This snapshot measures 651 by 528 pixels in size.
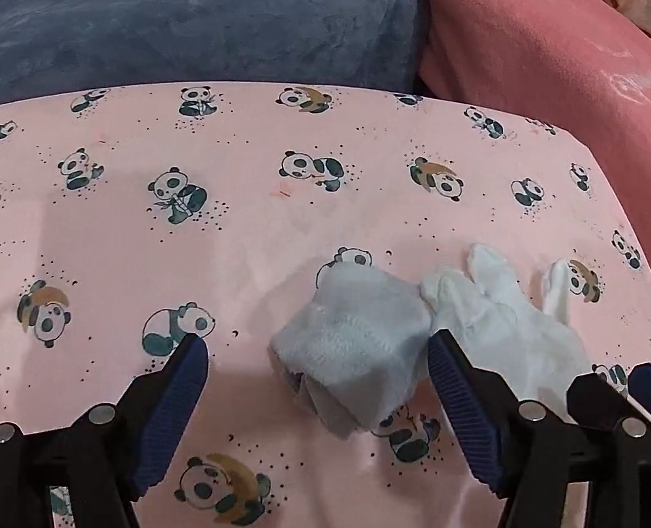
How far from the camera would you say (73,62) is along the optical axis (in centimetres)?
25.9

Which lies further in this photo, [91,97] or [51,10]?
[51,10]

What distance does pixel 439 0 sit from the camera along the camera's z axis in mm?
418

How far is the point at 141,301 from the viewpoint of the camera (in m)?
0.155

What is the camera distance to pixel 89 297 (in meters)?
0.151

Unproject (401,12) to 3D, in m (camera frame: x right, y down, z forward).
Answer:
(0.111, -0.356, 0.450)

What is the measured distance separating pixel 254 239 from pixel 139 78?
258mm

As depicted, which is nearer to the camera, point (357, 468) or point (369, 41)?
point (357, 468)

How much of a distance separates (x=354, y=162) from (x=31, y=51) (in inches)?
12.94

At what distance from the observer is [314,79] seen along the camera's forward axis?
1.514 feet

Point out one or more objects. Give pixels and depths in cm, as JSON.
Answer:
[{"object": "pink panda-print cover", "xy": [186, 265], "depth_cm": 16.6}, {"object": "crumpled grey cloth", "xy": [347, 345], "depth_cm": 12.0}, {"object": "blue cushion", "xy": [186, 12], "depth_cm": 30.9}, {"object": "white glove", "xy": [502, 320], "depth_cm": 14.7}]

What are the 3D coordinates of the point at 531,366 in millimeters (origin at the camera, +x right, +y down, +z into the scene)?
(87, 45, 140)

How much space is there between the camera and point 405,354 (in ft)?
0.404

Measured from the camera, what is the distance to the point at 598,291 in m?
0.200

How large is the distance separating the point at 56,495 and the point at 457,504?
16.9 centimetres

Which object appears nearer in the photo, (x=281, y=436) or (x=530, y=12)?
(x=281, y=436)

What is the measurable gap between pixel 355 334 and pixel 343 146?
0.133 meters

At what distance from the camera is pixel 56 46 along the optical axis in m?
0.247
